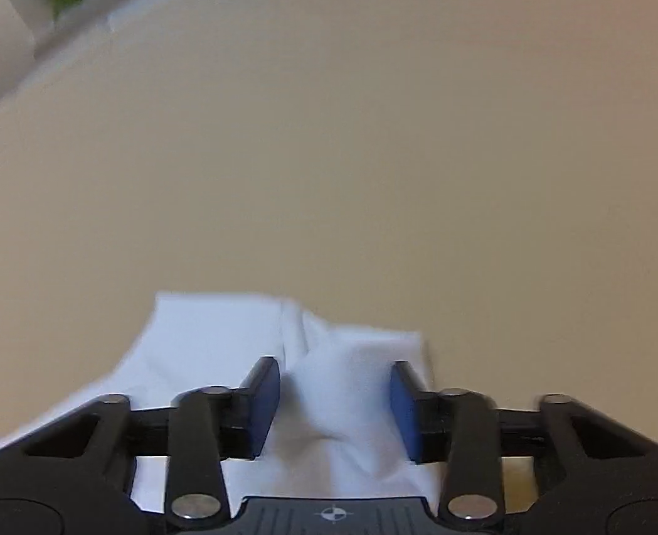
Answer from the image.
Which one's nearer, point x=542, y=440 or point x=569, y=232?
Point x=542, y=440

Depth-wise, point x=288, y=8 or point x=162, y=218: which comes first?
Point x=162, y=218

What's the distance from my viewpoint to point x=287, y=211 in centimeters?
30.4 cm

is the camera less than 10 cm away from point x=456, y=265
No

